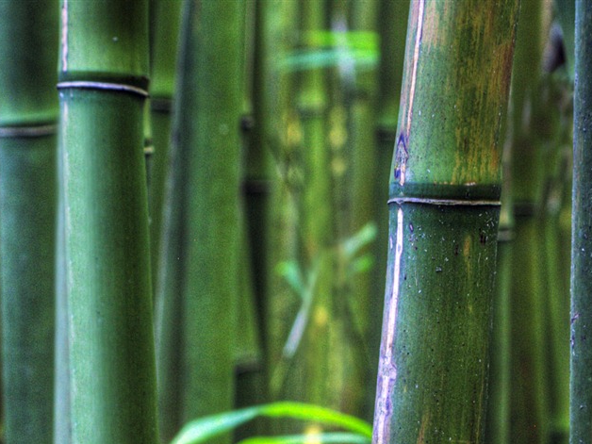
What's the depth to the green leaf at (268,410)?
a) 3 feet
b) 6 feet
=> b) 6 feet
